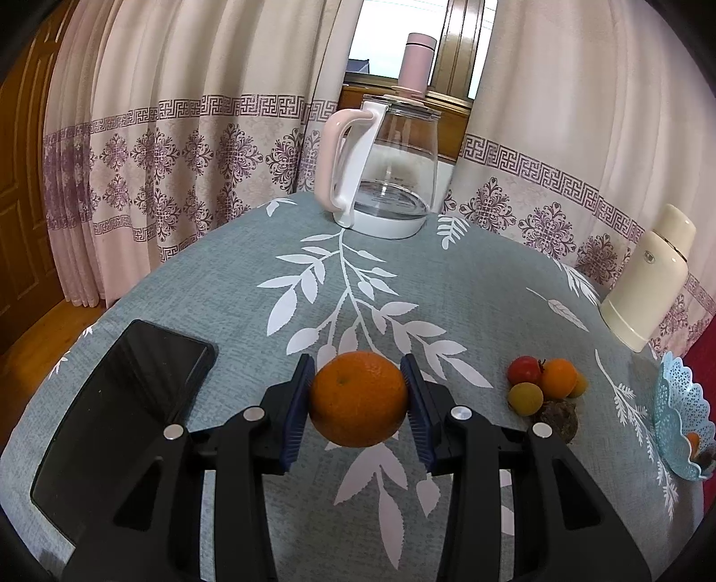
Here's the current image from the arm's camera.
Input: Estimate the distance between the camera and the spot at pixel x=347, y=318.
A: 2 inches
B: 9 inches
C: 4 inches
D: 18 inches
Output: B
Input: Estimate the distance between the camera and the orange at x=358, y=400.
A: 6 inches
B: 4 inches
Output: B
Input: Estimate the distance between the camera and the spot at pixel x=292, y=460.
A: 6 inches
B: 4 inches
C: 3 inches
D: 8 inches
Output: C
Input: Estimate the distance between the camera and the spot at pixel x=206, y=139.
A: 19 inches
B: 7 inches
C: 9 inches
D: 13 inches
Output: A
